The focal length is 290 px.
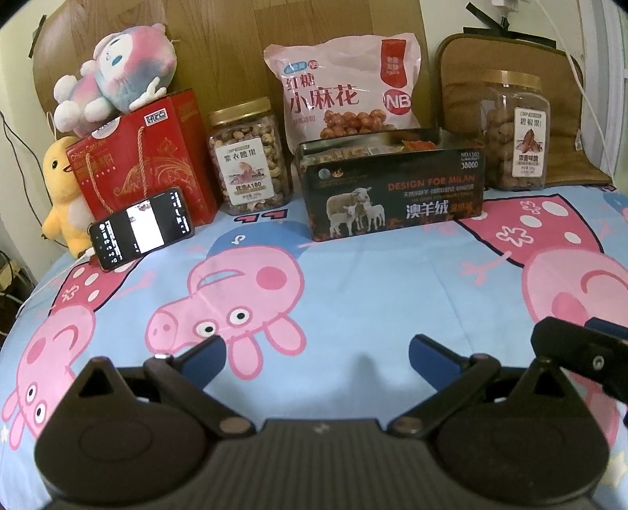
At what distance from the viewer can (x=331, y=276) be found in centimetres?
26.5

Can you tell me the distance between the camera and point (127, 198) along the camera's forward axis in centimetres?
35.7

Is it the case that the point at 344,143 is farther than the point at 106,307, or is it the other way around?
the point at 344,143

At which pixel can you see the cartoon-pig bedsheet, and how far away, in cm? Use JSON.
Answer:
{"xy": [353, 275], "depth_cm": 26.1}

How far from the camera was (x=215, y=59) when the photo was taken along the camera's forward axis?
0.359 m

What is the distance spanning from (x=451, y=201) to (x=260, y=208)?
0.833 ft

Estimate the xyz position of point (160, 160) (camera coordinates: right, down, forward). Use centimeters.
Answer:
(-21.9, -14.8, 33.4)

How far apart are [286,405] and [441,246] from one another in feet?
0.669

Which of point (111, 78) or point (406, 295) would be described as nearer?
point (406, 295)

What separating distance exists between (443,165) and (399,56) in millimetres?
237

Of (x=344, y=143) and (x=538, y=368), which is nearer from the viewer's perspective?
(x=538, y=368)

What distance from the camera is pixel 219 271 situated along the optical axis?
29.9 cm

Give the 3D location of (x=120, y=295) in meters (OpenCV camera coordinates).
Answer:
(-0.245, 0.032, 0.294)

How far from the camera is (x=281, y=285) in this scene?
10.50 inches

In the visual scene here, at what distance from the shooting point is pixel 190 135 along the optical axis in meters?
0.348

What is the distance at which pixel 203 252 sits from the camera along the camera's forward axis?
33.7 cm

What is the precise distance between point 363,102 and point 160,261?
1.145 feet

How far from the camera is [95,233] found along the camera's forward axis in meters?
0.329
